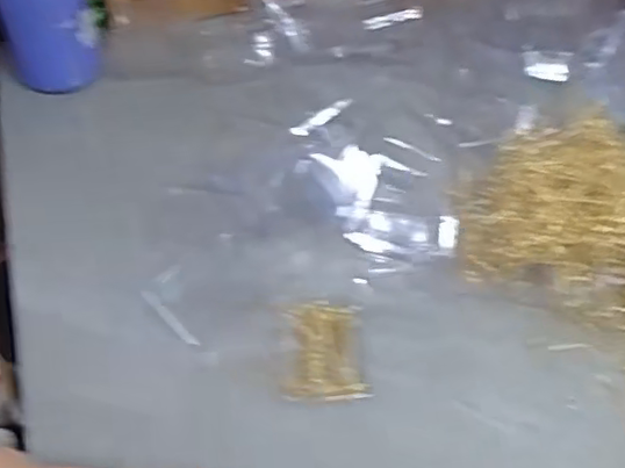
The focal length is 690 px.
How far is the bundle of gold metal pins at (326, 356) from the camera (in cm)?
45.7
